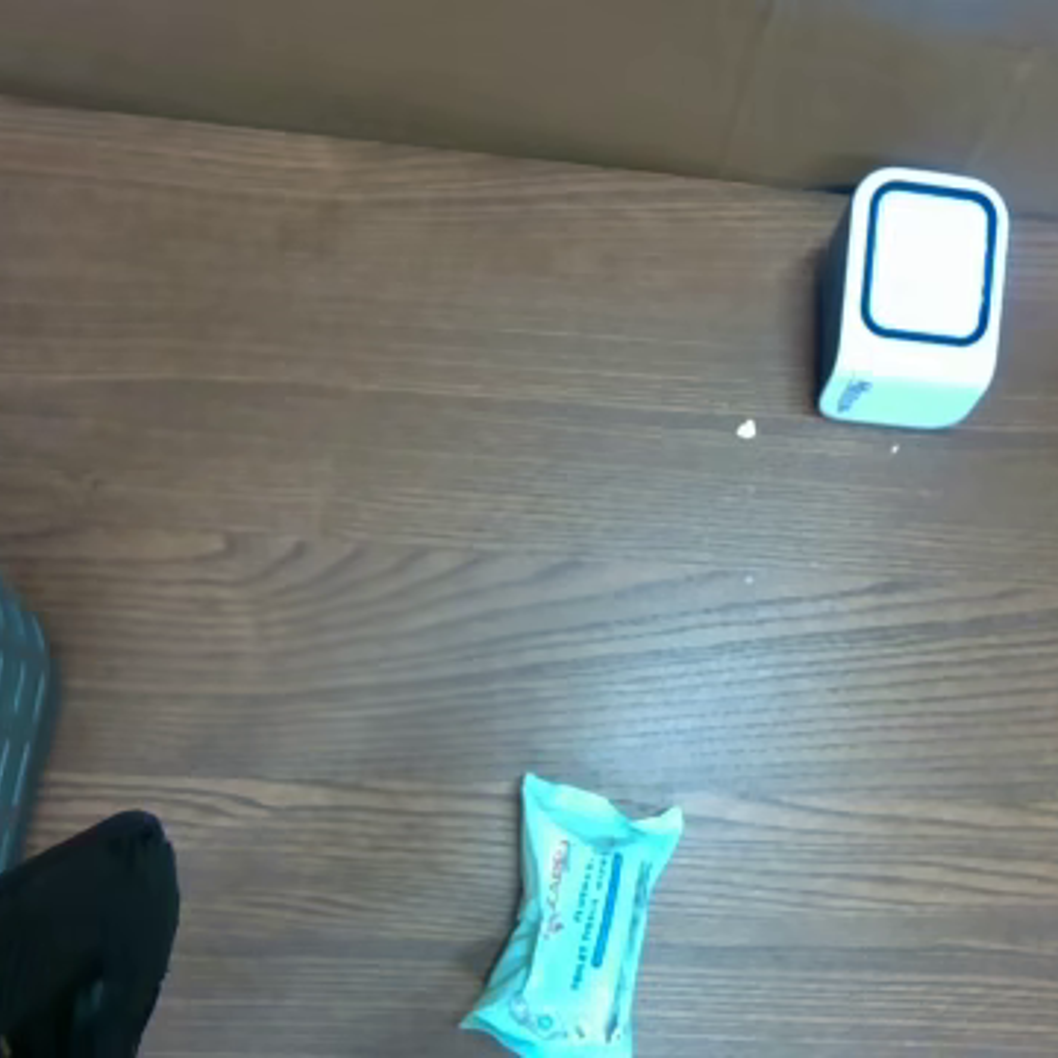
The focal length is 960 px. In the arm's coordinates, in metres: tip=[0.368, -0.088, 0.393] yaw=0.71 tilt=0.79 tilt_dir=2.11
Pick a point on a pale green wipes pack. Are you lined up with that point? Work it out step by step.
Pale green wipes pack: pixel (553, 1009)
Spot straight below the gripper: (524, 849)
Offset right in the picture ≈ 0.016 m
Offset up in the picture ≈ -0.068 m
Picture right, in the arm's axes = (cos(yaw), sin(yaw)) = (cos(0.71), sin(0.71)) = (0.758, 0.652)
Picture up, in the arm's axes = (-sin(yaw), cos(yaw)) = (-0.652, 0.758)
Move = offset right · picture right + offset up · picture up = 0.016 · (0.758, 0.652) + (-0.068) · (-0.652, 0.758) = (0.056, -0.041) m
Goal = tip + move = (0.368, -0.088) + (0.056, -0.041) = (0.424, -0.129) m
Length of the move = √(0.056² + (-0.041)²) = 0.069 m
Lined up (within 0.02 m)? 0.069 ≥ 0.02, so no
